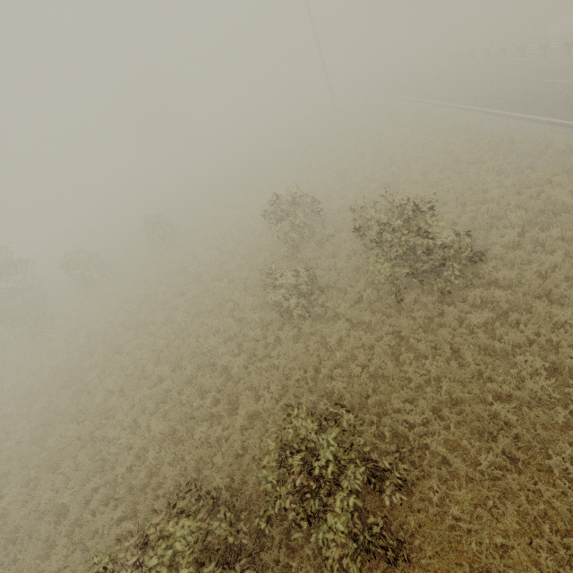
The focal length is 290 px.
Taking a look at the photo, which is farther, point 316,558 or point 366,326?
point 366,326

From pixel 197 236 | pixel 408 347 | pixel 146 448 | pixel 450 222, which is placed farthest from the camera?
pixel 197 236

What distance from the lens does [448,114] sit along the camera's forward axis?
68.0 feet

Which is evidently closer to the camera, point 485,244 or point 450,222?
point 485,244

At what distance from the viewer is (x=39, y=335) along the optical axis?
794 inches

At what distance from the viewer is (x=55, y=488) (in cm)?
1007

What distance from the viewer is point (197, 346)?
12.7m

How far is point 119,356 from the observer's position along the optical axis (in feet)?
46.6

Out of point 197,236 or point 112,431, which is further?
point 197,236

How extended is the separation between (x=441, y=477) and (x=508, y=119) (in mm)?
19641

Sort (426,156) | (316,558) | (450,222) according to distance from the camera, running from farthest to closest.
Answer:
1. (426,156)
2. (450,222)
3. (316,558)

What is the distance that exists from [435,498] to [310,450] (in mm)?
2857

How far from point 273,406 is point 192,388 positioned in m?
3.76

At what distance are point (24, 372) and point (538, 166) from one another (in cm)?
2843

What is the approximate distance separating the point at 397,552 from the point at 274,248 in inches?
532

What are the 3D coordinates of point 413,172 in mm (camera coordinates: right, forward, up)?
(7262, 16422, 6543)

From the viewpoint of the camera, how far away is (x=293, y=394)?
9.28 m

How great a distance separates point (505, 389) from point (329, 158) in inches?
814

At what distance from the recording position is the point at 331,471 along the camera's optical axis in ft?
18.2

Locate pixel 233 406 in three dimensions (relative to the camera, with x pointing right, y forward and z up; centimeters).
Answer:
(-186, 998, -417)

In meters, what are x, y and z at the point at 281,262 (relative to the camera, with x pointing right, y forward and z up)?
(-0.25, 14.40, 1.19)
